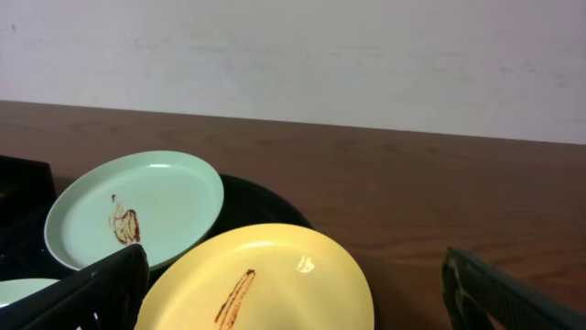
<question>Give the depth of point (328, 285) relative to the camera. (Unit: cm) Roughly is fine.</question>
<answer>Approximately 25 cm</answer>
<question>Give the pixel coordinates of the yellow plate. Answer "missing" if you can't see it.</question>
<answer>(293, 284)</answer>
<question>Which one's nearer, point (276, 240) or point (266, 103)?</question>
<answer>Point (276, 240)</answer>
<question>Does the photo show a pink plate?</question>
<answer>Nope</answer>
